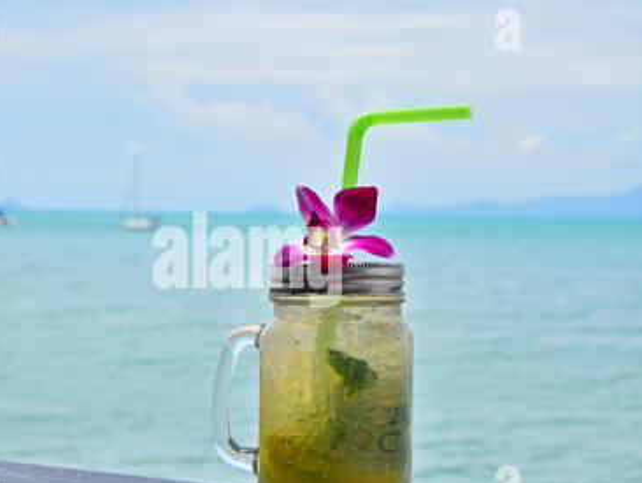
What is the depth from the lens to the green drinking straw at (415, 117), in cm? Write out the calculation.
Opposite edges: (341, 183), (471, 106)
Physical span across the view ≈ 10.9 cm
Apparent span = √((471 - 341)² + (183 - 106)²) = 151 px
Focal length ≈ 1180 px
Depth = focal length · physical span / apparent span = 1180 · 10.9 / 151 = 85.2 cm
